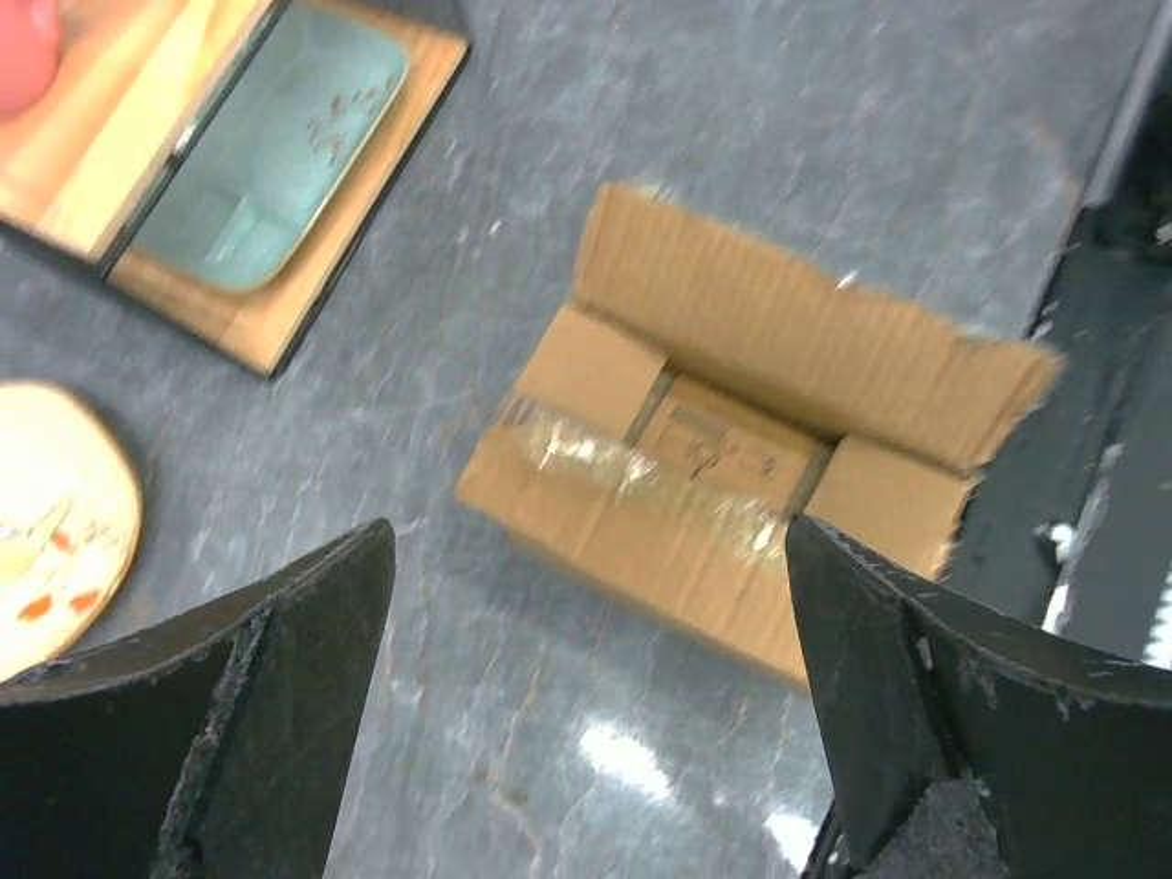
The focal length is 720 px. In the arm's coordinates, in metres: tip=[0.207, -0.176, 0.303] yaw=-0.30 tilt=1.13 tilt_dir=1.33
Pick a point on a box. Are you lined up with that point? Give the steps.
Box: at (715, 389)
Spot straight below the gripper: (646, 579)
Gap right in the image ≈ 0.034 m
Gap up in the image ≈ 0.093 m
Image right, in the arm's axes = (cos(yaw), sin(yaw)) = (cos(-0.30), sin(-0.30)) = (0.955, -0.296)
Image up, in the arm's axes = (-sin(yaw), cos(yaw)) = (0.296, 0.955)
Move = gap right × image right + gap up × image up = 0.034 × (0.955, -0.296) + 0.093 × (0.296, 0.955) = (0.060, 0.079) m
Target = tip + move = (0.207, -0.176) + (0.060, 0.079) = (0.267, -0.097) m
Length of the move = √(0.060² + 0.079²) = 0.099 m
Lined up (within 0.02 m)? 0.099 ≥ 0.02, so no
